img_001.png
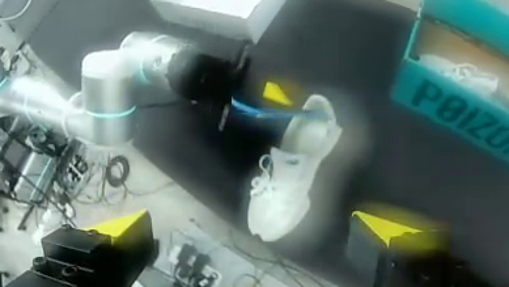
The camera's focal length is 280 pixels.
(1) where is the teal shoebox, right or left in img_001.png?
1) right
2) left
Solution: 1) right
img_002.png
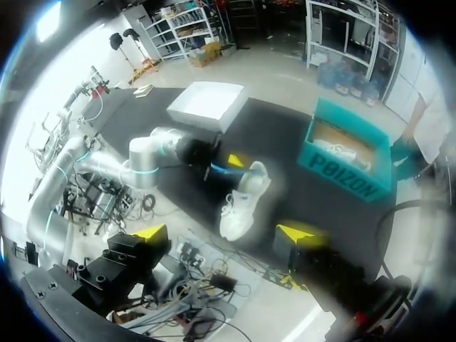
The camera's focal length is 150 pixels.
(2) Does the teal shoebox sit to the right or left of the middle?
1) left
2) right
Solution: 2) right
